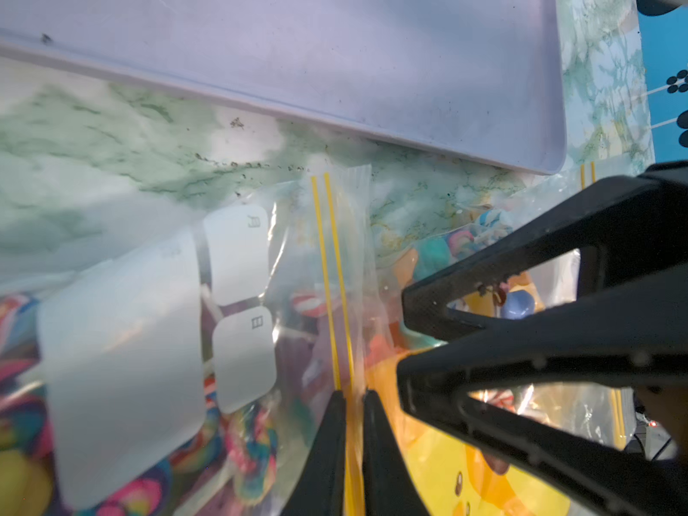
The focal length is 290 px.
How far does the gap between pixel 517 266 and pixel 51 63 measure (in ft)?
0.505

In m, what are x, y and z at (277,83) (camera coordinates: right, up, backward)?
(-0.028, 0.070, -0.120)

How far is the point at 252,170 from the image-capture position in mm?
117

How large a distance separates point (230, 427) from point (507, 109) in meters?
0.257

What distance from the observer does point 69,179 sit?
88 mm

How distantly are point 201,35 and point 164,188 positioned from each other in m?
0.055

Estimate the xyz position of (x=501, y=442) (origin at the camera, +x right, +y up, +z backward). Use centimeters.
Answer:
(4.1, -4.4, -7.6)

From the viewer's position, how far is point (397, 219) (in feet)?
0.521

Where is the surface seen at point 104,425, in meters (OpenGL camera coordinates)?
(-0.056, -0.036, -0.070)

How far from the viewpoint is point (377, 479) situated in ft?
0.200

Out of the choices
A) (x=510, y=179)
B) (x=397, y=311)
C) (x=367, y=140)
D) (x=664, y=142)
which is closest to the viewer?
(x=397, y=311)

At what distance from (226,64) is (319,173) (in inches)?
2.11

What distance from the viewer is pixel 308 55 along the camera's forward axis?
0.416 ft

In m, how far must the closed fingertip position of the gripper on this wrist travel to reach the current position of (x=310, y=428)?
0.020

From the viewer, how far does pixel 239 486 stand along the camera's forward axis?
0.098 m

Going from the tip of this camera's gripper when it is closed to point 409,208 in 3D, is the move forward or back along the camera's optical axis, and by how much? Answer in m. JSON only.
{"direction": "forward", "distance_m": 0.066}

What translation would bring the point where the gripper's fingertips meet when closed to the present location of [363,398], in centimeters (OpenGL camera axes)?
(0.4, 0.6, 0.7)

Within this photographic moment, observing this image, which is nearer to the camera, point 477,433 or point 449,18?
point 477,433

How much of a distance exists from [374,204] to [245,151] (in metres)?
0.067

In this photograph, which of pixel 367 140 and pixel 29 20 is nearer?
pixel 29 20

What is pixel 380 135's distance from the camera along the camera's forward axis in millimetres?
144

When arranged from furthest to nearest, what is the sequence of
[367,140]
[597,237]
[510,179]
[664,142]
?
1. [664,142]
2. [510,179]
3. [367,140]
4. [597,237]

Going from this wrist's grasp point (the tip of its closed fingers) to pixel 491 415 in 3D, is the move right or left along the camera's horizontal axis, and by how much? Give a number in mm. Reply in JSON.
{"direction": "right", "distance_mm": 35}

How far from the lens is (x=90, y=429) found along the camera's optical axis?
69 mm

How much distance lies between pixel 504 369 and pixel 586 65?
417 millimetres

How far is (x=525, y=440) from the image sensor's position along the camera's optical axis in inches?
2.79

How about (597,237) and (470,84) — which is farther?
(470,84)
